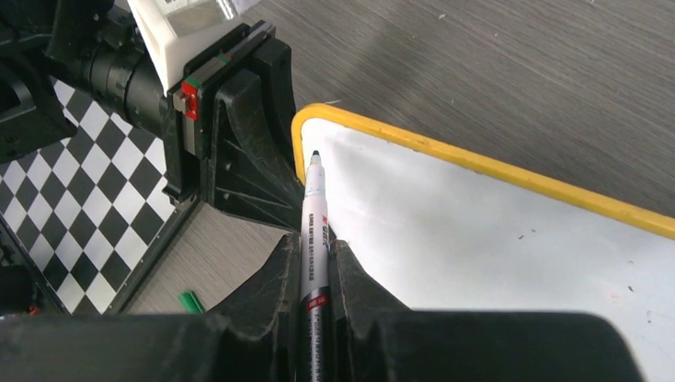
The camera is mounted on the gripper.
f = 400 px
Tell me which of point [236, 280] and point [664, 173] is more distant from the lens. -> Point [236, 280].
For the log: distance between point [664, 173] and point [324, 228]? -> 280 millimetres.
How far does the camera sit from point [422, 241]? -> 220 millimetres.
whats closer to the camera point [324, 228] or point [478, 134] -> Point [324, 228].
